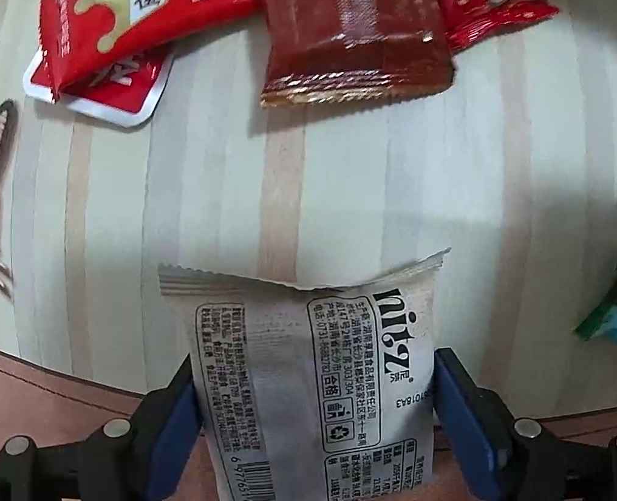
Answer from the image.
**Report the point-to-point distance between point x=101, y=220 and point x=19, y=143. In inches, please. Number only.**
2.5

**I'd like the distance from the camera to point x=19, y=143. In inches, please. Number only.**
4.8

**Point x=101, y=220 — depth? In inches, please. Number only.**
4.7

